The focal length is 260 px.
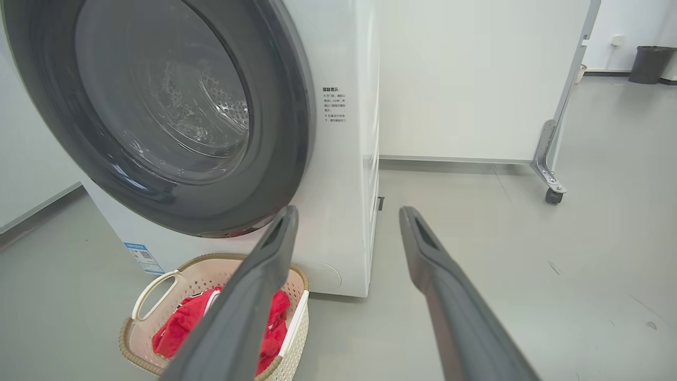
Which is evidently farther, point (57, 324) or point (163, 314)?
point (57, 324)

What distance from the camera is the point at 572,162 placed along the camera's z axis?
1.06 m

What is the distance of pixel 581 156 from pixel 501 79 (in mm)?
659

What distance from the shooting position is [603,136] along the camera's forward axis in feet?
4.14

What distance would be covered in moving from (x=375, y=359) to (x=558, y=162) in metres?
1.15

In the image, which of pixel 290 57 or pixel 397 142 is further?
pixel 397 142

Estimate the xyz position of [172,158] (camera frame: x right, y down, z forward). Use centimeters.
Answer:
(-30.6, -9.7, 47.3)

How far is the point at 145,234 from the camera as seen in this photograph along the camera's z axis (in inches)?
22.61

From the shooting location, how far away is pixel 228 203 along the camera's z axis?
42.4 cm

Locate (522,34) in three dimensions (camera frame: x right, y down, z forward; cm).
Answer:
(53.8, -51.5, 72.7)

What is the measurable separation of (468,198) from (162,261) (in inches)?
37.56

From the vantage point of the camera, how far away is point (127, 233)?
0.59 metres

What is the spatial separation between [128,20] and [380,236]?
708 millimetres

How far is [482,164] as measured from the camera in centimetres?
110.4

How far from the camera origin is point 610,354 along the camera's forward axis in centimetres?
45.7

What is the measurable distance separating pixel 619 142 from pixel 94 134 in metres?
1.97

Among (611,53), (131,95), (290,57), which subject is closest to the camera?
(290,57)

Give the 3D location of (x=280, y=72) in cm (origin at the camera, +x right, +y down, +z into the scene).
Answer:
(-6.6, -16.0, 29.7)

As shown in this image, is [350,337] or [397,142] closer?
[350,337]

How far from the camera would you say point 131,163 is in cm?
45.7

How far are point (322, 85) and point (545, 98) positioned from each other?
2.816 ft

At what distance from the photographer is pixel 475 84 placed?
82.9 centimetres

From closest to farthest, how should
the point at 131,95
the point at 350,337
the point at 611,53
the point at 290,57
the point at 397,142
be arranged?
the point at 290,57, the point at 131,95, the point at 350,337, the point at 397,142, the point at 611,53
